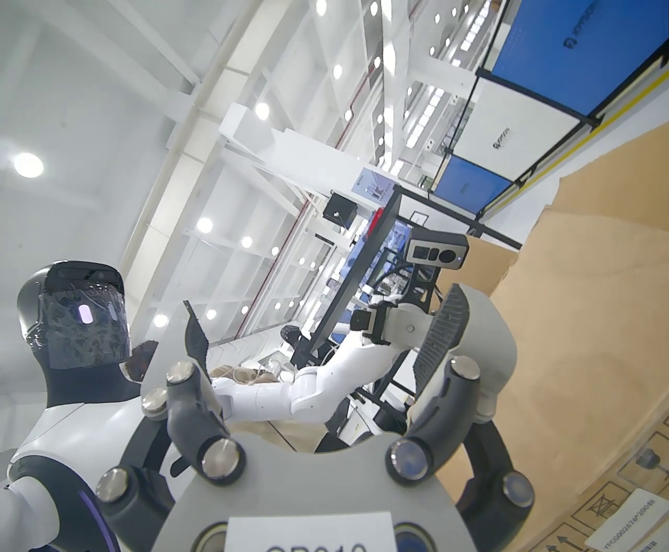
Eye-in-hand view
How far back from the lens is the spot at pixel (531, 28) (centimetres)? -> 162.4
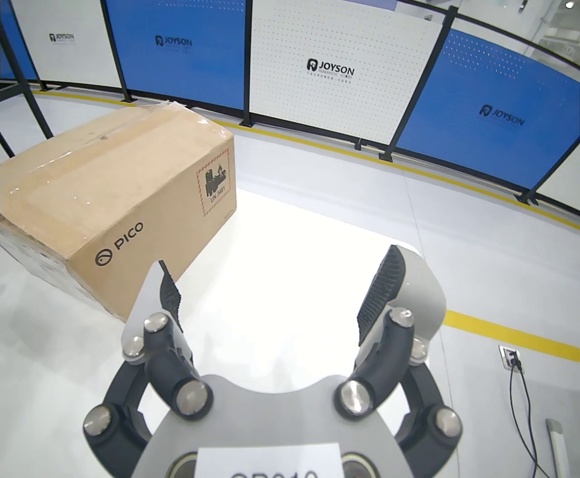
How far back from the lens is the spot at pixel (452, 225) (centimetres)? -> 158.9
